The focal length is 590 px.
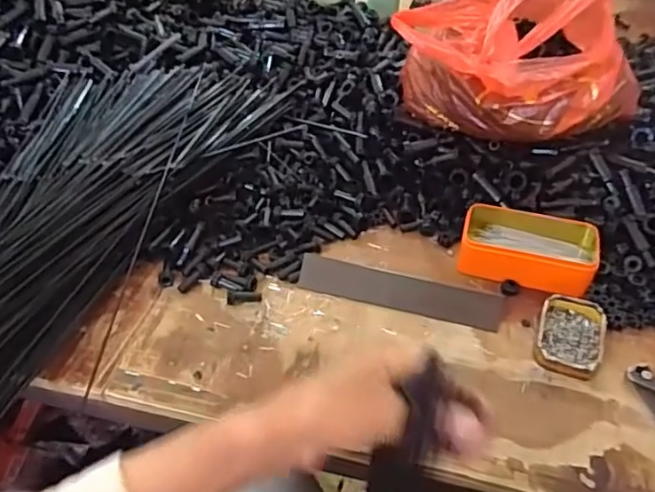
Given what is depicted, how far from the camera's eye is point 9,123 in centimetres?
79.4

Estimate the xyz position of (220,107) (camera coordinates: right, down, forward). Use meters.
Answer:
(-0.140, -0.180, 0.766)

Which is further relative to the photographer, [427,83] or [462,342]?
[427,83]

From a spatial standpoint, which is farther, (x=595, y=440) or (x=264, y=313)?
(x=264, y=313)

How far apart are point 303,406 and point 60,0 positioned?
2.733 feet

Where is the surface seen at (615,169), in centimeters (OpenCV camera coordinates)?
(34.6, -9.2, 70.6)

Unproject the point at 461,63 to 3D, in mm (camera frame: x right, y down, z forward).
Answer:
(155, -211, 677)

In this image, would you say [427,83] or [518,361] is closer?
[518,361]

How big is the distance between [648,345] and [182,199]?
0.534 metres

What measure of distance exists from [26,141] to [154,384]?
41.1cm

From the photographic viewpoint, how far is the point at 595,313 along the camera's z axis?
0.607 m

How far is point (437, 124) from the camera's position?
76.5 cm

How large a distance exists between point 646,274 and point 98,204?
0.597 meters

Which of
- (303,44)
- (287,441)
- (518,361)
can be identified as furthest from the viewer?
(303,44)

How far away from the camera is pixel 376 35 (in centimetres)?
98.5

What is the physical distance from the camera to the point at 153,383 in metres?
0.568

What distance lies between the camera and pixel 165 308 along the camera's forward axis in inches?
24.97

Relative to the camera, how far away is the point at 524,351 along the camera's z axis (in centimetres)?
59.1

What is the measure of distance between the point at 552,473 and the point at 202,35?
2.692ft

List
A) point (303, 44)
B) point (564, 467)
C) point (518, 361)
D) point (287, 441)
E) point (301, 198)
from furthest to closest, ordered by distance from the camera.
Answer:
point (303, 44) > point (301, 198) > point (518, 361) > point (564, 467) > point (287, 441)

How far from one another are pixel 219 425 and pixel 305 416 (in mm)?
51

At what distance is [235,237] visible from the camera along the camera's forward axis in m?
0.690

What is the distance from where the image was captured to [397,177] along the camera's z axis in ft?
2.487
